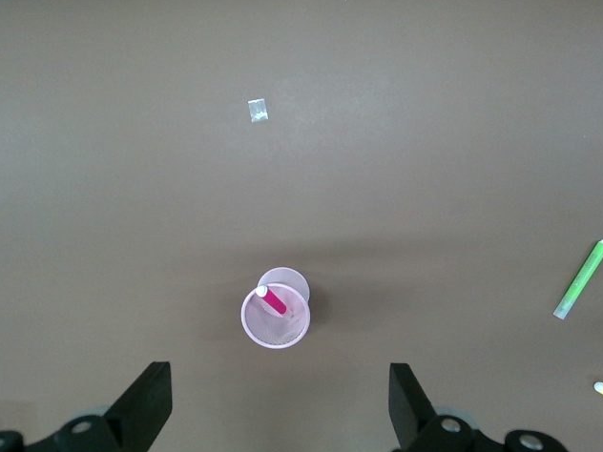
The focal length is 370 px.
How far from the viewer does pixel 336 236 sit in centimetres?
55.4

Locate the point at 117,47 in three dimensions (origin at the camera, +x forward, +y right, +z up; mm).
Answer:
(521, -258, 252)

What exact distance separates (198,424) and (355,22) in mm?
676

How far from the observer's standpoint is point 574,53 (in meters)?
0.491

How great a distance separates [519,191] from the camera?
0.527 metres

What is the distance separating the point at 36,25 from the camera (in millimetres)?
522

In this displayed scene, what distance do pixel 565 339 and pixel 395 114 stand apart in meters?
0.437

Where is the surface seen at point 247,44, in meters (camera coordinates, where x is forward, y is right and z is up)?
(0.511, -0.074, 0.251)

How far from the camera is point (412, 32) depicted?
1.631 feet

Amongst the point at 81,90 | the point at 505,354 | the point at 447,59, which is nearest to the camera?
the point at 447,59

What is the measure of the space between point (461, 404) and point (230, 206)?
19.25 inches

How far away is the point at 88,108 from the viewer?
1.767 feet

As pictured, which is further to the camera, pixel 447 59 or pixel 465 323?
pixel 465 323

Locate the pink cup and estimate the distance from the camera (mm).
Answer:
(276, 316), 568 mm

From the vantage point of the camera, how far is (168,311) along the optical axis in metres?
0.591

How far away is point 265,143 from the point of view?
21.04 inches

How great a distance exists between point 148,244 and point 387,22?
1.547 feet

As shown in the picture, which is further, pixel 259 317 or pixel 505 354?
pixel 505 354
